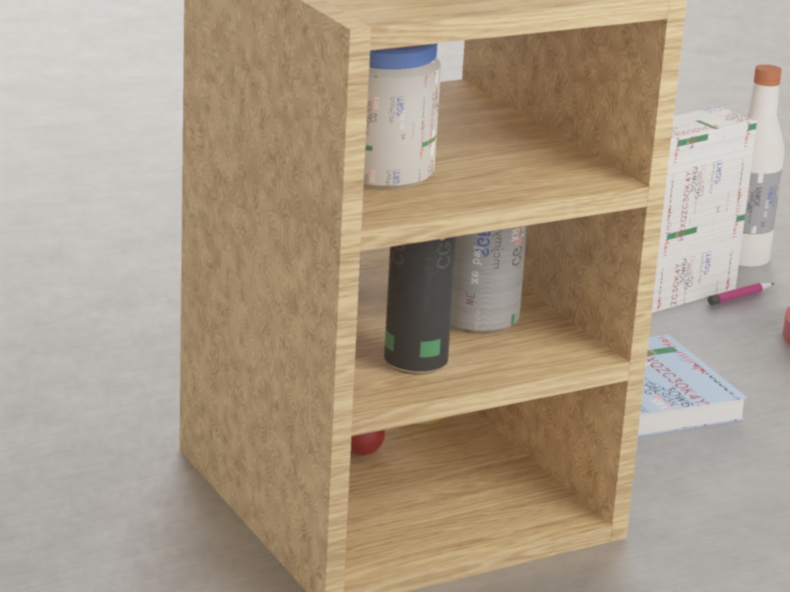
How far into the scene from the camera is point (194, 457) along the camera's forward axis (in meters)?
1.842

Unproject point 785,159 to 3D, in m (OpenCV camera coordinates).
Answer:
(0.523, -0.182, 2.709)

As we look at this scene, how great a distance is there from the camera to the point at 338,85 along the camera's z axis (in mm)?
1470

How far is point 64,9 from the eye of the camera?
10.468ft

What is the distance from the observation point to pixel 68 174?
251.8 centimetres

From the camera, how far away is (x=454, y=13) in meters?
1.494

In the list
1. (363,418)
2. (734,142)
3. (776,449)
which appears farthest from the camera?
(734,142)

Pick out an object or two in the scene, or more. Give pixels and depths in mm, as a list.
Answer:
- bottle (763,168): 2309 mm

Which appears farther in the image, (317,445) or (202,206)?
(202,206)

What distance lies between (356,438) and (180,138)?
936 millimetres

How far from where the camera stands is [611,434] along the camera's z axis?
173.3cm

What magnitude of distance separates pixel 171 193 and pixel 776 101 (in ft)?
2.409

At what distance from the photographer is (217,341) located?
1.750 meters

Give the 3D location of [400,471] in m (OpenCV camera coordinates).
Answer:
(0.005, 0.158, 1.823)

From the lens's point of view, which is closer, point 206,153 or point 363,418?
point 363,418

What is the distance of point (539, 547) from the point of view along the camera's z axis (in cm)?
172.2

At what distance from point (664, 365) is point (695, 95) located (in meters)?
0.993

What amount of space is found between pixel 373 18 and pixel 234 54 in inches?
7.60
